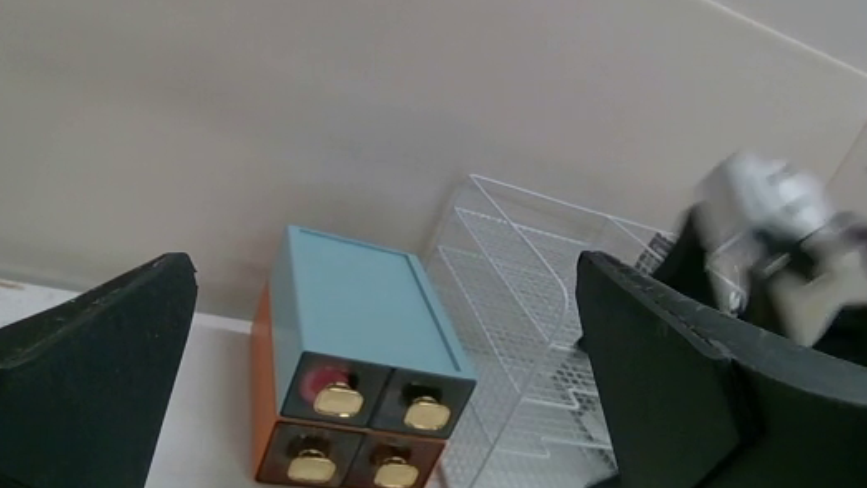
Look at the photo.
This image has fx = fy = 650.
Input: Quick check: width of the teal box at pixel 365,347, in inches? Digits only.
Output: 7.1
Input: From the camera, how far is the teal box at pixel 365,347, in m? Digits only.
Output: 0.557
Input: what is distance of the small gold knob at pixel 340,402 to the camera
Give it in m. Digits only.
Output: 0.529
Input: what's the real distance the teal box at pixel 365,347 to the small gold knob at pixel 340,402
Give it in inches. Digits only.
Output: 2.0
